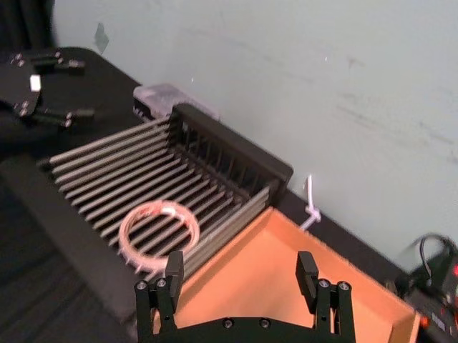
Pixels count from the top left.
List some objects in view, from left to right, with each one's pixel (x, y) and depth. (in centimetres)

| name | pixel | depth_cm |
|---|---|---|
| pink cable coil | [145, 262] | 29.6 |
| orange tray | [253, 275] | 33.8 |
| white zip tie | [313, 212] | 42.7 |

